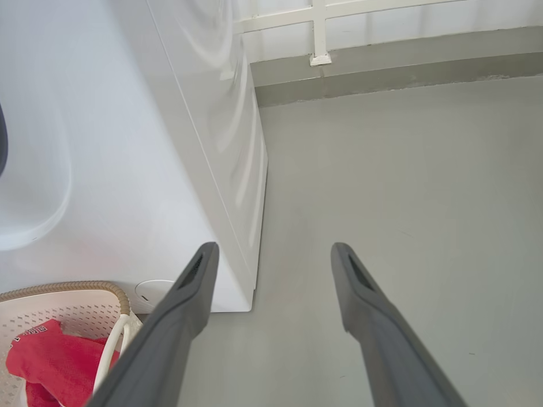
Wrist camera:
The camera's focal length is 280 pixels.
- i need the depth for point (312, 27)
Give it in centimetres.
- 105.4 centimetres
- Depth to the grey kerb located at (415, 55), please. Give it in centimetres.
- 100.5 centimetres
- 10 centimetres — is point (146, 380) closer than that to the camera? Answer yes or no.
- Yes
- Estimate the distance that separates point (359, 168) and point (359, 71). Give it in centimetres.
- 44.9 centimetres
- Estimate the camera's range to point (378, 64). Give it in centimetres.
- 99.3 centimetres
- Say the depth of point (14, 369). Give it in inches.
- 13.1 inches
